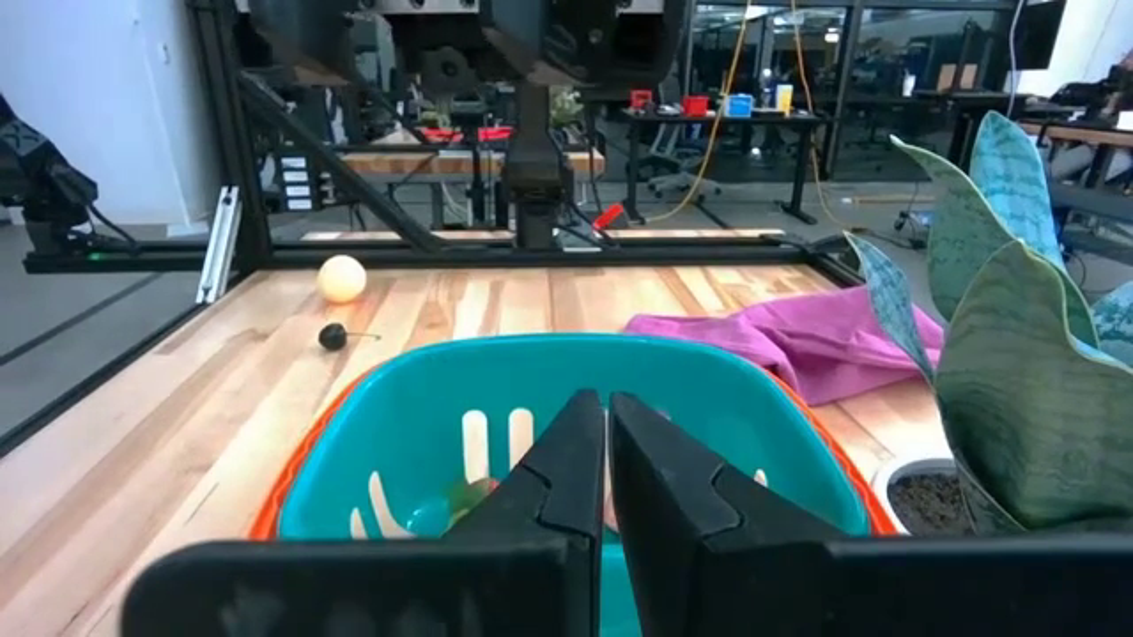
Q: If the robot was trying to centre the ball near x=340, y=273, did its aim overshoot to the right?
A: yes
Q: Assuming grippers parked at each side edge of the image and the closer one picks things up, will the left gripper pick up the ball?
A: yes
